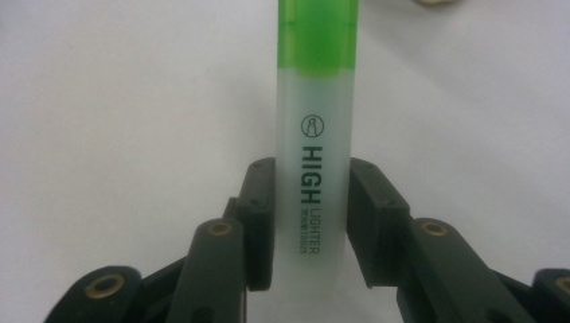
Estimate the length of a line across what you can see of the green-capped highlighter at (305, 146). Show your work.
Physical size ≈ 2.1 cm
Endpoints: (277, 146), (349, 147)
Size in pixels = √((349 − 277)² + (147 − 146)²) = 72 px
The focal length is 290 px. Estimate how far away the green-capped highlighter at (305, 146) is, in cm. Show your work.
Depth = focal length × physical size / size in pixels = 290 × 2.1 / 72 = 8.5 cm
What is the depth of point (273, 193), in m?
0.085
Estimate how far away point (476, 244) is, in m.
0.137
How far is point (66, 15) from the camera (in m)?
0.201
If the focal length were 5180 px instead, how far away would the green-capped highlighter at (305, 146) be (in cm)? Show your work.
Depth = focal length × physical size / size in pixels = 5180 × 2.1 / 72 = 151.1 cm
